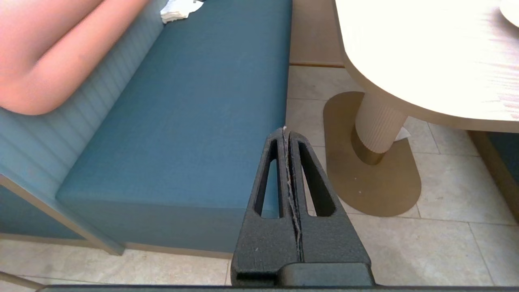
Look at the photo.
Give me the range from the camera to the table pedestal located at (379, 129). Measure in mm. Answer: 969 mm
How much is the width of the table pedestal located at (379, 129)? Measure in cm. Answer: 39.7 cm
